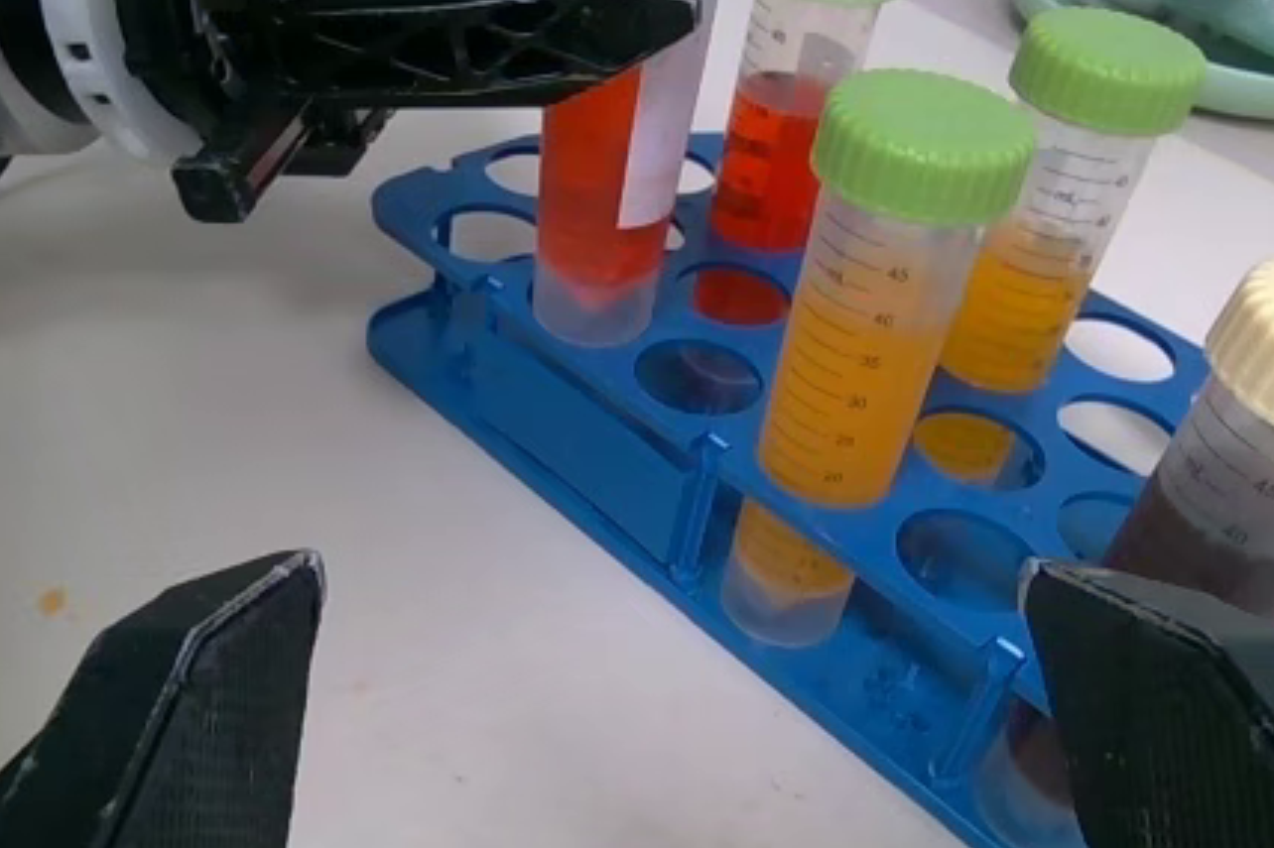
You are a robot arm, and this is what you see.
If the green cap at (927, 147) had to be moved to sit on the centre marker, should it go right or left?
left
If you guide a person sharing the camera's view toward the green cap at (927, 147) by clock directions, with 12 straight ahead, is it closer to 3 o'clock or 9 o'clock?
3 o'clock
